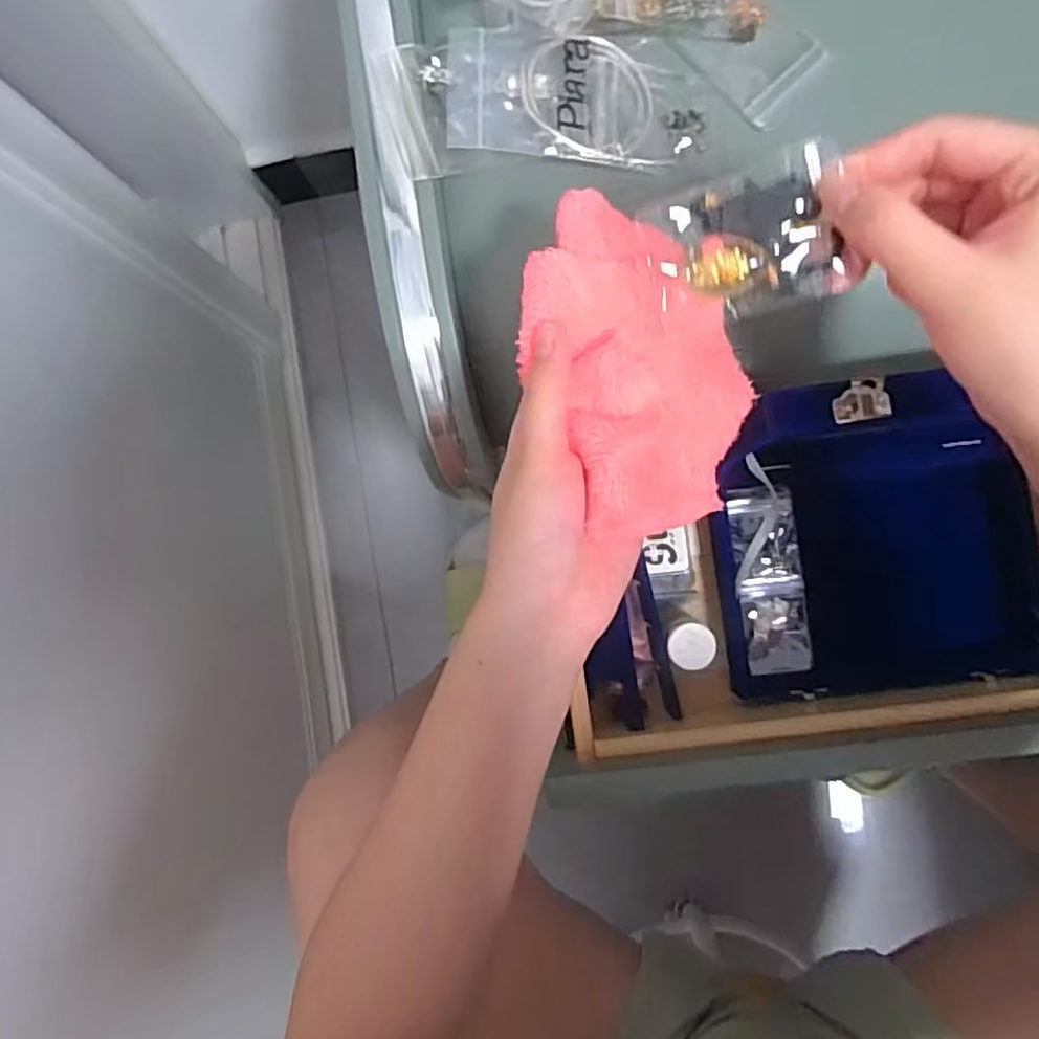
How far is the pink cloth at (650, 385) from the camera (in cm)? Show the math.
Opposite edges: (562, 195), (703, 518)
Real size ~ 13.9 cm
Size in pixels = sqrt((703 - 562)**2 + (518 - 195)**2) = 352 px
Focal length ~ 710 px
Distance = focal length * real size / size in pixels = 710 * 13.9 / 352 = 28.0 cm
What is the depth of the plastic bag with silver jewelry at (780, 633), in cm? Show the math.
Opposite edges: (765, 581), (777, 675)
Real size ~ 6.8 cm
Size in pixels = sqrt((777 - 765)**2 + (675 - 581)**2) = 95 px
Distance = focal length * real size / size in pixels = 710 * 6.8 / 95 = 50.8 cm
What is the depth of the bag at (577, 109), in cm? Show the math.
Opposite edges: (446, 84), (707, 112)
Real size ~ 12.3 cm
Size in pixels = sqrt((707 - 446)**2 + (112 - 84)**2) = 262 px
Distance = focal length * real size / size in pixels = 710 * 12.3 / 262 = 33.3 cm
